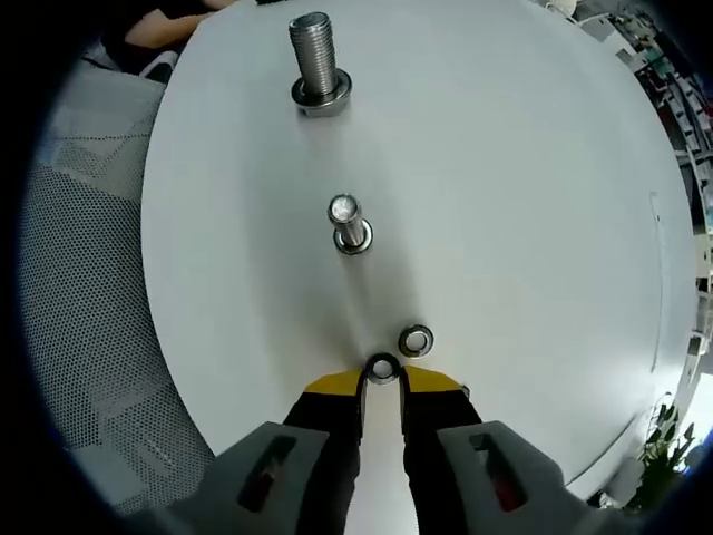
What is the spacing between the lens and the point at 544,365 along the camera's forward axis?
12.8 cm

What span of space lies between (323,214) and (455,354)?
11.1 cm

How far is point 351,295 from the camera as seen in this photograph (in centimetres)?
12.3

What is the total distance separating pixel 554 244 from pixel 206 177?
0.246m

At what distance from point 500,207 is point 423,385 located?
11.2 centimetres

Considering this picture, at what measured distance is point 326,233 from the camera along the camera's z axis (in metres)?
0.123

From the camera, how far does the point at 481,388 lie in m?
0.125

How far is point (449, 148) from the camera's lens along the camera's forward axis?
126 millimetres

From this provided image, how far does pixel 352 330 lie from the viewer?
0.123 meters

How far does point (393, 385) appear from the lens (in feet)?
0.403

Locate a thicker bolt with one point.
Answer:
(318, 65)

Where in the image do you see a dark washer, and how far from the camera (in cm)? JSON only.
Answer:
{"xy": [382, 369], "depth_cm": 12.1}

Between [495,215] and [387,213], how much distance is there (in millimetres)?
68

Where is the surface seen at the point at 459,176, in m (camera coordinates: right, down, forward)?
(0.055, -0.053, 0.126)

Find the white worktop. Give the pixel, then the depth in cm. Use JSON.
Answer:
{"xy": [535, 177], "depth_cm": 12.9}

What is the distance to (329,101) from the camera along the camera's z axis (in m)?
0.107

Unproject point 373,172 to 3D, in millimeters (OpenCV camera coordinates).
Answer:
(3, -52, 125)

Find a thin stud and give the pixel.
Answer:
(347, 224)
